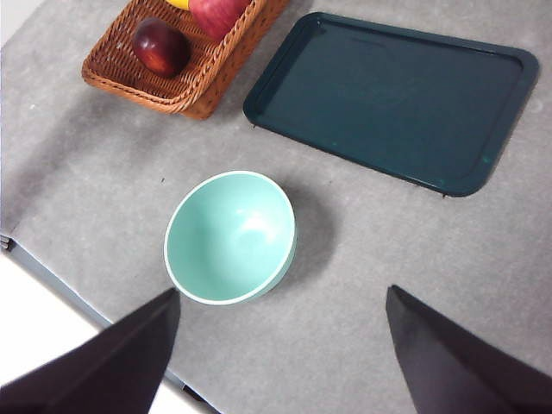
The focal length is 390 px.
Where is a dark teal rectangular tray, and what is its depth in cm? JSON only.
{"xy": [418, 107], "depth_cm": 38.1}
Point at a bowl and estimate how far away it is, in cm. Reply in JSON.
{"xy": [230, 230], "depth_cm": 37.1}
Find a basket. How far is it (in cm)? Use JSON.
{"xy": [112, 68], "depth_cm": 50.1}
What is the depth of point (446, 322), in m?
0.096
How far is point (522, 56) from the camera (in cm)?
36.3
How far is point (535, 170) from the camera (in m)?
0.328
